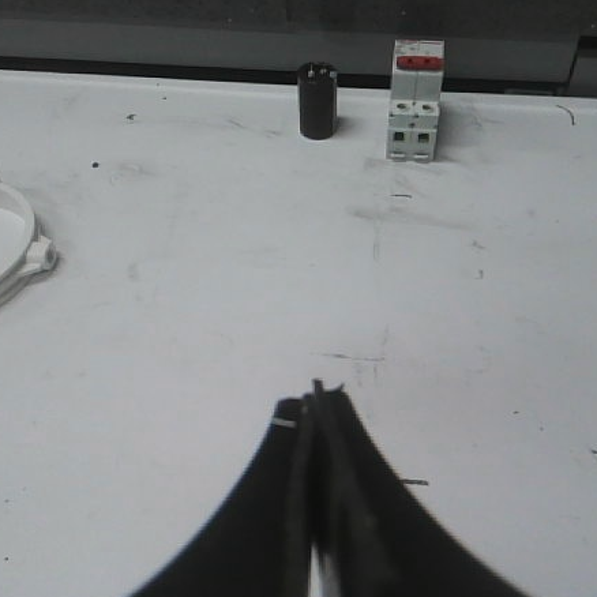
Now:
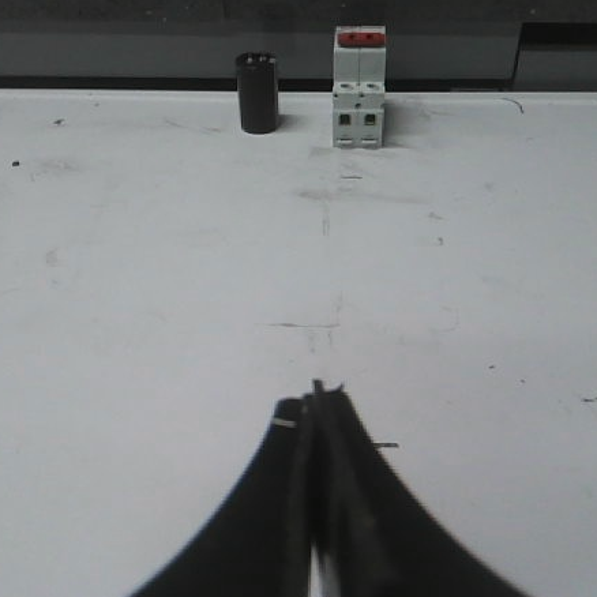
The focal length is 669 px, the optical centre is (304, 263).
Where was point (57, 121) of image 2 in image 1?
[130, 117]
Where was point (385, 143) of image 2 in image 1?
[436, 157]
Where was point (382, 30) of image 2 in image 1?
[440, 50]
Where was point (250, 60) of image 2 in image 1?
[311, 73]
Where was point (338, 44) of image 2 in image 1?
[397, 66]
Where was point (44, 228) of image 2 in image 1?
[124, 239]
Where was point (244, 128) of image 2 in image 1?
[303, 134]
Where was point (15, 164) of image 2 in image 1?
[95, 165]
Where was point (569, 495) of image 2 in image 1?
[568, 541]
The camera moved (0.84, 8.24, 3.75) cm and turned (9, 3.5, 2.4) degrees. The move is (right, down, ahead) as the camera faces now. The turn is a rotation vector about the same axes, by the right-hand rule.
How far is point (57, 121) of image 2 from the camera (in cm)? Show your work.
Match in image 1: (130, 117)
Lens distortion: small
With the camera's turn undone = (130, 117) rotated by (-9, -3.5, -2.4) degrees = (86, 231)
Disparity in y = 231 - 121 = 110 px
Pixels from centre = 231 - 263 = -32 px
Depth = (focal length * move down - pixels from centre * move ahead) / disparity = (669 * 8.24 - (-32) * 3.75) / 110 = (5512.56 - (-120)) / 110 = 5632.56 / 110 = 51.2 cm
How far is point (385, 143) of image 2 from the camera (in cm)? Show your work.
Match in image 1: (436, 157)
Lens distortion: small
With the camera's turn undone = (436, 157) rotated by (-9, -3.5, -2.4) degrees = (390, 259)
Disparity in y = 259 - 143 = 116 px
Pixels from centre = 259 - 263 = -4 px
Depth = (focal length * move down - pixels from centre * move ahead) / disparity = (669 * 8.24 - (-4) * 3.75) / 116 = (5512.56 - (-15)) / 116 = 5527.56 / 116 = 47.7 cm
